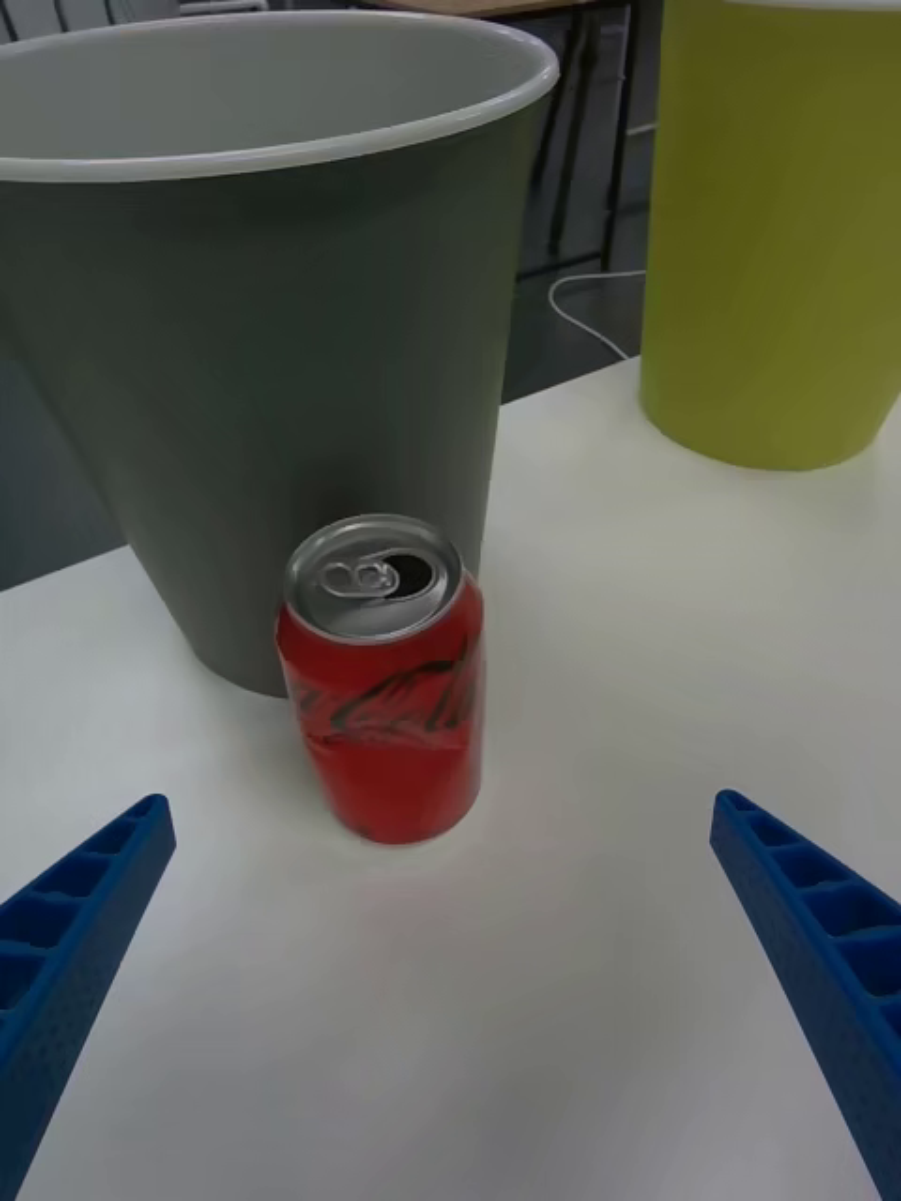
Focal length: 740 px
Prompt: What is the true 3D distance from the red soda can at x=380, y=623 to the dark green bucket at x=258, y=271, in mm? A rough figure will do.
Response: 97 millimeters.

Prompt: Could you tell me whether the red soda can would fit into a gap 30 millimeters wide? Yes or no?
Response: No.

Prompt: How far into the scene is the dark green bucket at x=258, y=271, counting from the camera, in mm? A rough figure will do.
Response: 185 millimeters.

